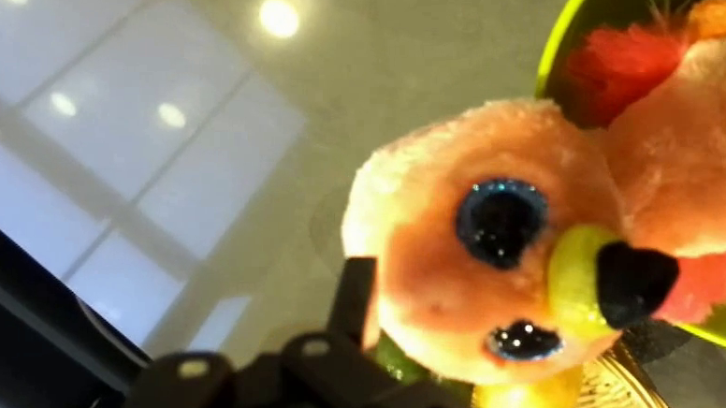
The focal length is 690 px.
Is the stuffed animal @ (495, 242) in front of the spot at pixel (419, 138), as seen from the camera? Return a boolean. true
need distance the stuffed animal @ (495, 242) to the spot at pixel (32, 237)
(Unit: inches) around 24.2 inches
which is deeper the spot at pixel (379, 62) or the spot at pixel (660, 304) the spot at pixel (379, 62)
